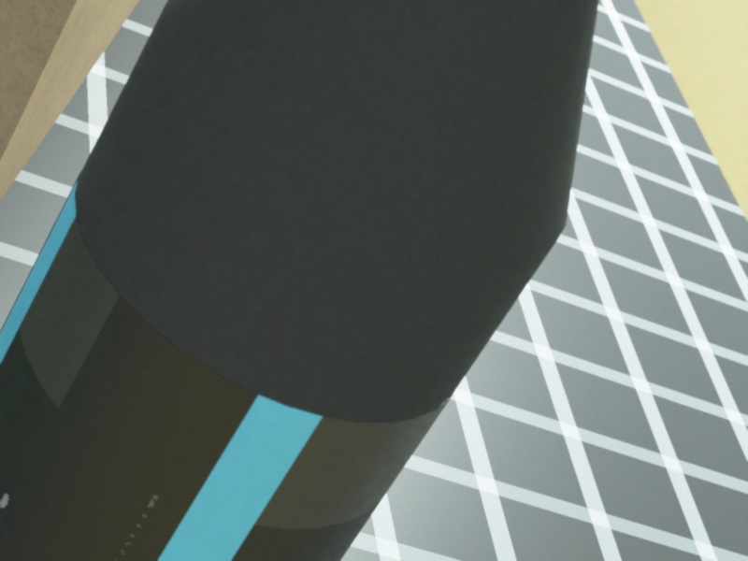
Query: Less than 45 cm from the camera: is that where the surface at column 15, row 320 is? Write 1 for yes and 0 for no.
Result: 1
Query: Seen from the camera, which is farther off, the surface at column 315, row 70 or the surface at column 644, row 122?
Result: the surface at column 644, row 122
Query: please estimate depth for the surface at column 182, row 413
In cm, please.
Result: approximately 30 cm
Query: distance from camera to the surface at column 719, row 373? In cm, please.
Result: approximately 73 cm
